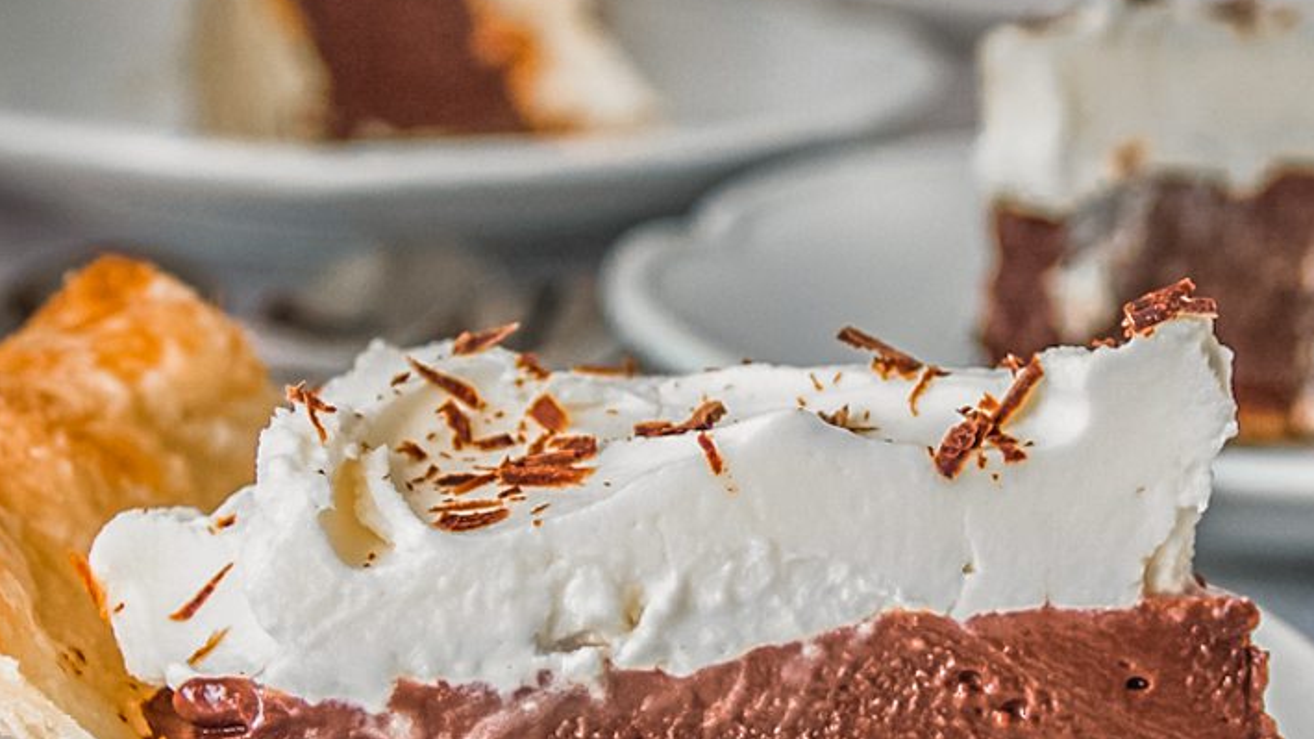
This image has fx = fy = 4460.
[request] How much does the cream swirl near [669, 513] measure along its longest side? No need to be exact. Don't use digits.
[reply] Ten centimetres.
